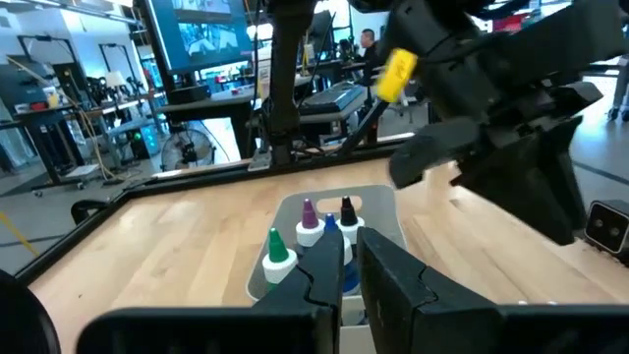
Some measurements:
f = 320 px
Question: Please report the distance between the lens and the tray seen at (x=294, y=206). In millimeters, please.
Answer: 405mm

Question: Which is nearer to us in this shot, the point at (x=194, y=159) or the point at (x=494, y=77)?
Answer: the point at (x=494, y=77)

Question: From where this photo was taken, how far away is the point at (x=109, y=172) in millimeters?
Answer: 3912mm

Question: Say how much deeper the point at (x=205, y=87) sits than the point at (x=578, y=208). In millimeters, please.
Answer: 1039mm

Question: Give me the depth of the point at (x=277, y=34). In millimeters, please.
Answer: 505mm

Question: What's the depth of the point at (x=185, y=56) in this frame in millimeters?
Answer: 1185mm

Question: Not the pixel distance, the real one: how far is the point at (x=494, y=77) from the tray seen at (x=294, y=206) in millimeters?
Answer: 265mm

